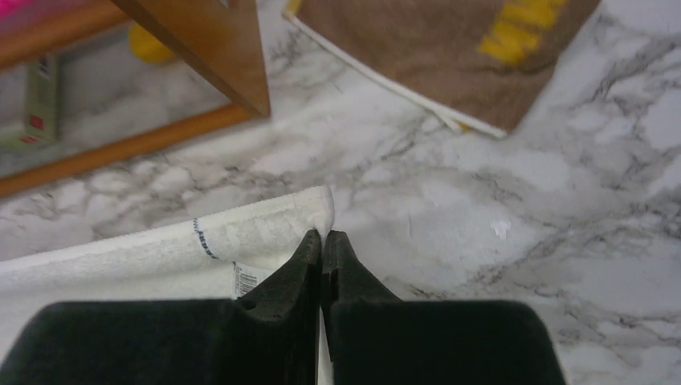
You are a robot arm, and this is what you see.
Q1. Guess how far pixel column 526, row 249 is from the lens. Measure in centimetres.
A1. 25.7 cm.

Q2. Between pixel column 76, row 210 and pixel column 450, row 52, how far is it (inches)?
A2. 16.0 in.

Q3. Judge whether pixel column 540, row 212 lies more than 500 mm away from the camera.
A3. No.

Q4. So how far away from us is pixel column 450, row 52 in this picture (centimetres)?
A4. 28.5 cm.

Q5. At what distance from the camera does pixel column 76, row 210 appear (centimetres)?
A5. 36.9 cm.

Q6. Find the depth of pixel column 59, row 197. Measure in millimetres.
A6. 379 mm.

